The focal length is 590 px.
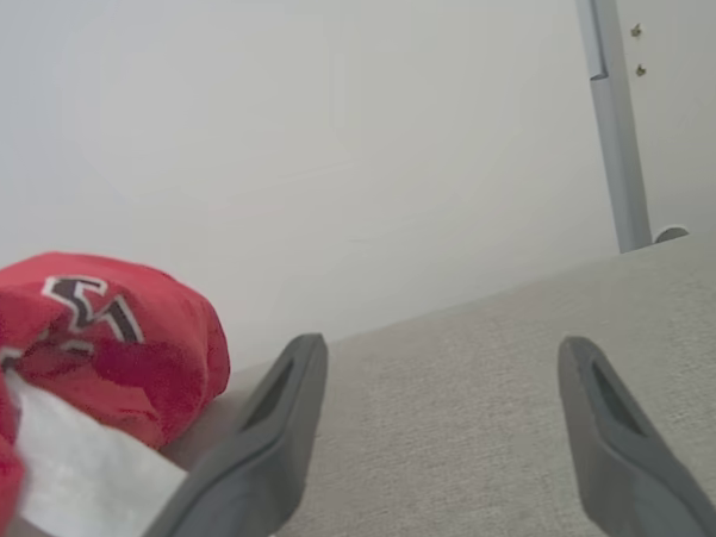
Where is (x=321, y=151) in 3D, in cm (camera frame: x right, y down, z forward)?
(-3.4, -10.7, 55.0)

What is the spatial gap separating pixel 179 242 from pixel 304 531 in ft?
1.205

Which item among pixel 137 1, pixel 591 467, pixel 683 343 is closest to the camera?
pixel 591 467

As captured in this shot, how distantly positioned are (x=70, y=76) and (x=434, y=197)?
33.2 centimetres

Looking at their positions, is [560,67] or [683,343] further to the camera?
[560,67]

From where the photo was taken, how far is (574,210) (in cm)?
57.0

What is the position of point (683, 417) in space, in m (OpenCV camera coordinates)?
(0.149, 0.069, 0.257)

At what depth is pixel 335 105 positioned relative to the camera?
1.752 ft

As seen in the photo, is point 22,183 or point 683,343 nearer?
point 683,343

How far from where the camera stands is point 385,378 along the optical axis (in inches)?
14.55

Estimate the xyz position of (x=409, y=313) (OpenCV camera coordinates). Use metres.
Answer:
(0.053, 0.048, 0.612)

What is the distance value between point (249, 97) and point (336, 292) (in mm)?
204

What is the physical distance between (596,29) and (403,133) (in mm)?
208

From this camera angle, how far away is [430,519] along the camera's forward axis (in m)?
0.259

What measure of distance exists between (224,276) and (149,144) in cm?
14.0

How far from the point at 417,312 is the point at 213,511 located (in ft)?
1.770

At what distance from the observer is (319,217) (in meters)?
0.575

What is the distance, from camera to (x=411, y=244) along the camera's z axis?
58.5 centimetres

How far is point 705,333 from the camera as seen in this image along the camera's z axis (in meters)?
0.301

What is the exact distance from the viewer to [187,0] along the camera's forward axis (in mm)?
502

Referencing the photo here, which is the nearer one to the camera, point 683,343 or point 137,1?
point 683,343

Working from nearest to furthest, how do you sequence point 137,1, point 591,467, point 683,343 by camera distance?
point 591,467
point 683,343
point 137,1

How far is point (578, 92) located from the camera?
527 millimetres
